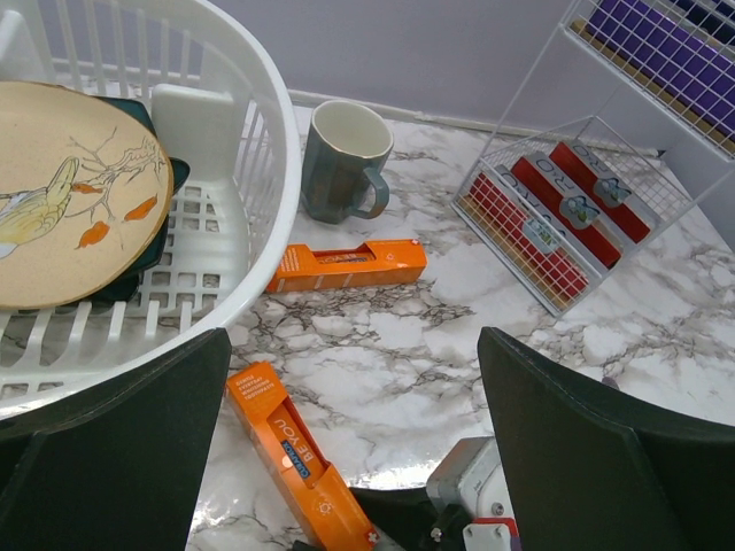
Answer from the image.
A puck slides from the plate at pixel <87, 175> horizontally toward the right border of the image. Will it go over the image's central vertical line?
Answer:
Yes
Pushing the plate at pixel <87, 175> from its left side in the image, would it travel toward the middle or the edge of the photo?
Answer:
The middle
